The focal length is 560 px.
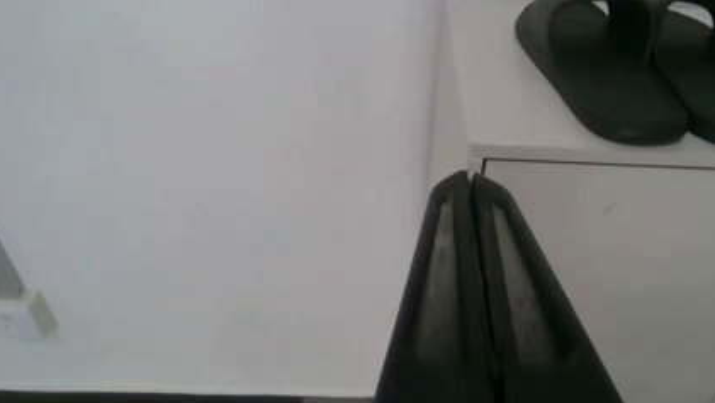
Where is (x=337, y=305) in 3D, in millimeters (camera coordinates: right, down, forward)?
(-25, 131, 702)

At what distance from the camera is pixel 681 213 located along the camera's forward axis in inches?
11.56

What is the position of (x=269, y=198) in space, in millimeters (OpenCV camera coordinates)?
(-94, -4, 612)

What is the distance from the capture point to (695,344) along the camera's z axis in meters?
0.36

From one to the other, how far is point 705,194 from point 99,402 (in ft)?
2.76

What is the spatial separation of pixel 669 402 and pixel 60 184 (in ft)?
2.05

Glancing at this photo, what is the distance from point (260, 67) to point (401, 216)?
8.43 inches

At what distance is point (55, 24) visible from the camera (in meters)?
0.52

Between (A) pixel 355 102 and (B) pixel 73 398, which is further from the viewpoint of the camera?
(B) pixel 73 398

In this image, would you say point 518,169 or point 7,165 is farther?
point 7,165

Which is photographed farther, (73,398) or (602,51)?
(73,398)

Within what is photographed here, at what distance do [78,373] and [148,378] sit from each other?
9.4 cm

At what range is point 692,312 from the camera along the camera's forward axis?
0.34 m

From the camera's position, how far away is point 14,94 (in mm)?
561

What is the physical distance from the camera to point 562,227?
300 millimetres

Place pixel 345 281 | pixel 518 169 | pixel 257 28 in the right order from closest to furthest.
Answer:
pixel 518 169 < pixel 257 28 < pixel 345 281

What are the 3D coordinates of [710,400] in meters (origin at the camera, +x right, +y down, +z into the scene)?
(0.282, 0.159, 0.405)

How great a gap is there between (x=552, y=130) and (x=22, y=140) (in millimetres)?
532

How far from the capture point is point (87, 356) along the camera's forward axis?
0.79m

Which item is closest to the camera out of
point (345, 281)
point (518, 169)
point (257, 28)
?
point (518, 169)

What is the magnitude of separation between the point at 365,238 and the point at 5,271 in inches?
16.68

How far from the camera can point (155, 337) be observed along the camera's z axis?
75.6 centimetres

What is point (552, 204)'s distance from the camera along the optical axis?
0.955 ft
